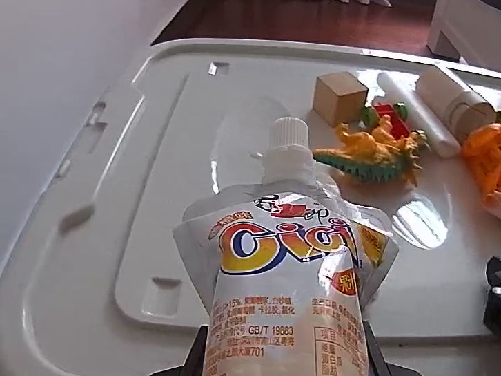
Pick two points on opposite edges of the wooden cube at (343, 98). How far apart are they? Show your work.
Physical span ≈ 4.7 cm
Endpoints: (313, 98), (366, 98)
Span in the image = 366 - 313 = 53 px
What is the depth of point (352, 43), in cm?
146.3
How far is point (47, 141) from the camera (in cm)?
64.3
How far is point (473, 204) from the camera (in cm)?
31.3
